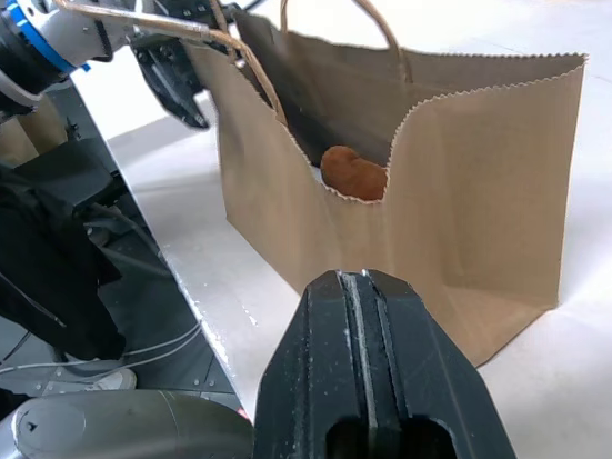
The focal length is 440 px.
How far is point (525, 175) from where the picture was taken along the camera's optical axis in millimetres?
169

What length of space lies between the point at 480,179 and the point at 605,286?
0.362ft

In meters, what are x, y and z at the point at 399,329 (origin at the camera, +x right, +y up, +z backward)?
(0.015, -0.016, -0.069)

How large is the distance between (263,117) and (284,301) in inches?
4.46

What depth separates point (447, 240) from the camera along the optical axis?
18.8cm

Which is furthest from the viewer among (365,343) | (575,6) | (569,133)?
(575,6)

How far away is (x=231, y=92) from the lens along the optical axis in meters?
0.229

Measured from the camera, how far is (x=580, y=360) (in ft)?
0.649

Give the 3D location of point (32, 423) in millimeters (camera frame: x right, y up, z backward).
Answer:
(-219, -156, -346)

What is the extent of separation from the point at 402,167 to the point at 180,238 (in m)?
0.219

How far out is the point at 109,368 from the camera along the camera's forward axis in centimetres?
123.0

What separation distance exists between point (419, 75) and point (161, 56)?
16.2 centimetres

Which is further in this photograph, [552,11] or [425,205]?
[552,11]

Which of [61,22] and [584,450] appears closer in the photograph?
[584,450]

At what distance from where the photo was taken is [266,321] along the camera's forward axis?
10.14 inches

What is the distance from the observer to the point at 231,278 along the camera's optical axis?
28.9cm

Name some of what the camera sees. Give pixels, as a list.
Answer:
- orange-brown plush toy (353, 173)

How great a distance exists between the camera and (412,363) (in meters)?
0.063
